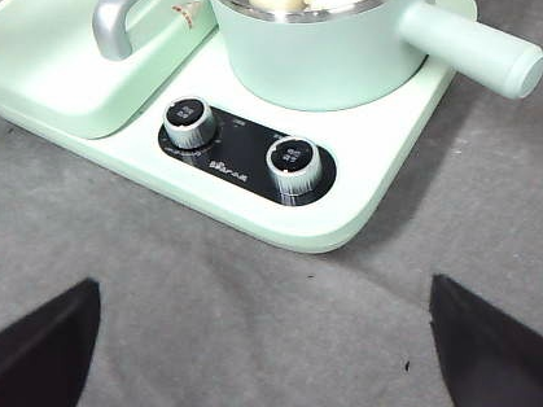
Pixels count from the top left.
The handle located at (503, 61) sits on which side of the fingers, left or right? Right.
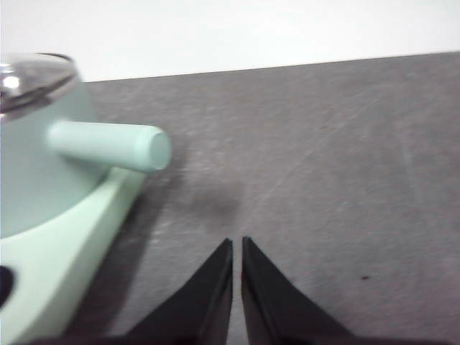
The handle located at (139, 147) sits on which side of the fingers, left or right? Left.
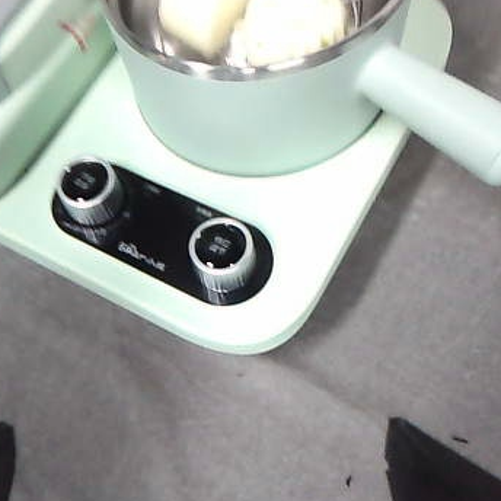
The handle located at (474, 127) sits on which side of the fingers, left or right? Right.
